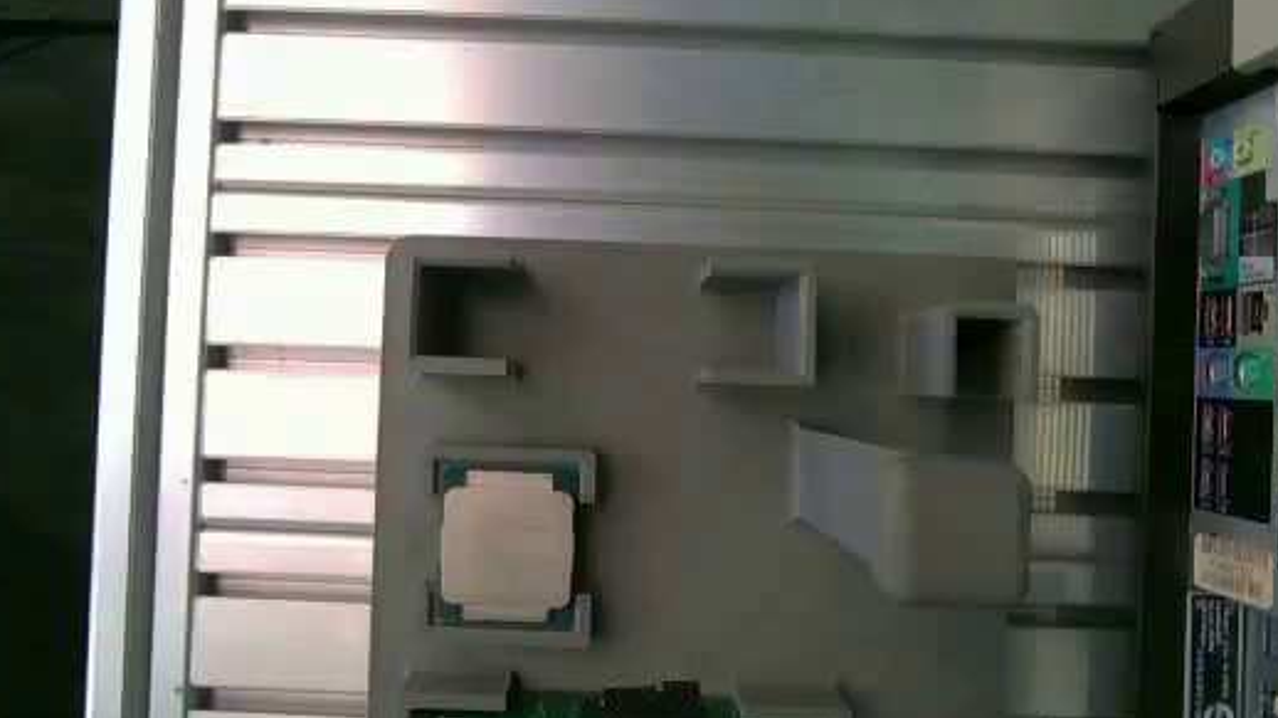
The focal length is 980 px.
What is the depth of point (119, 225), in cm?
34.5
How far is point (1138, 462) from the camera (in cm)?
34.1
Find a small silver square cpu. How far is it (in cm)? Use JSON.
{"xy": [507, 544], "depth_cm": 32.0}
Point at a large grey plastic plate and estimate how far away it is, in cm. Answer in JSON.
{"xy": [627, 363], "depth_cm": 33.7}
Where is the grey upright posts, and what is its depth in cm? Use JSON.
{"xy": [911, 516], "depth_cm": 19.7}
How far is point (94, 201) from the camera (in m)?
1.191
